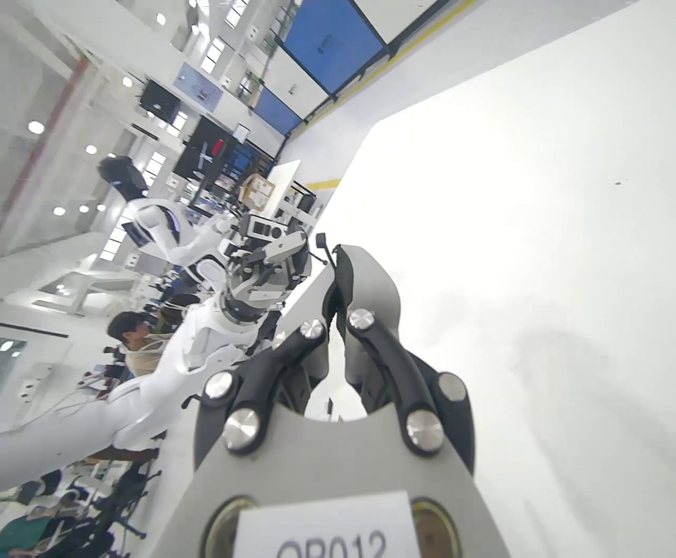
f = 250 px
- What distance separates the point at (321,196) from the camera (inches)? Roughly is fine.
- Depth: 103 in.
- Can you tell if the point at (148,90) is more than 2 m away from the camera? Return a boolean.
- true
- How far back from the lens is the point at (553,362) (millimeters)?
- 191 mm or so.
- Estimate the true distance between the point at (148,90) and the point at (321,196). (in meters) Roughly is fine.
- Looks like 3.53 m.
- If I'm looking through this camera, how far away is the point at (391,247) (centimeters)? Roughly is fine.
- It's roughly 40 cm from the lens.
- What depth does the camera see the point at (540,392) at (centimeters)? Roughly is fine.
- The camera is 19 cm from the point at (540,392).
